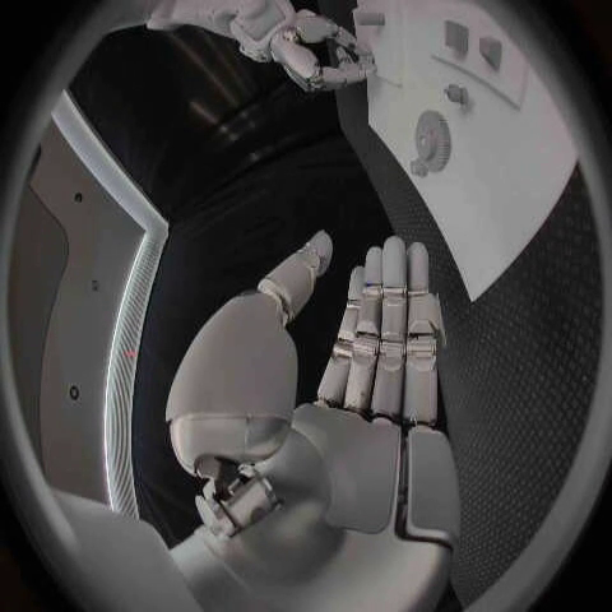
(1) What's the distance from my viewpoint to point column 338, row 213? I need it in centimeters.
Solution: 109.7
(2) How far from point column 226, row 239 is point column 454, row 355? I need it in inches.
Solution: 56.7
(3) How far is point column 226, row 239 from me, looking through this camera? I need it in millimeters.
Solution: 1250
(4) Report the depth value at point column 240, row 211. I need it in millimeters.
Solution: 1303
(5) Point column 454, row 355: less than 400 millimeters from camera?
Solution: yes
